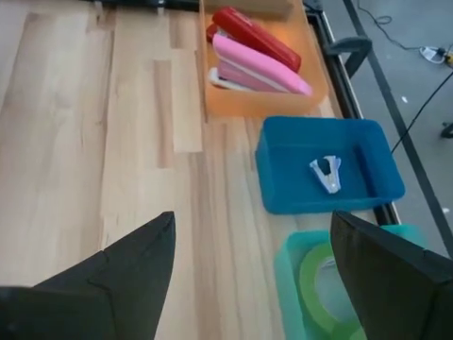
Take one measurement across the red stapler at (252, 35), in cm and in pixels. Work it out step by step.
True span ~ 14.2 cm
Opposite edges: (213, 21), (293, 50)
Span in the image = sqrt((293 - 213)**2 + (50 - 21)**2) = 85 px
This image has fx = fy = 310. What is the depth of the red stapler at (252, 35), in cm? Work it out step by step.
Distance from the camera = focal length * true span / span in the image = 310 * 14.2 / 85 = 51.8 cm
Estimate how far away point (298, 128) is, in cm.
44.5
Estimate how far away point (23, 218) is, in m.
0.359
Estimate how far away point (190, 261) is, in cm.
37.6
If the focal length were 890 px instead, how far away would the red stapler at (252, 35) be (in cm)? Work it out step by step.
Distance from the camera = focal length * true span / span in the image = 890 * 14.2 / 85 = 148.7 cm
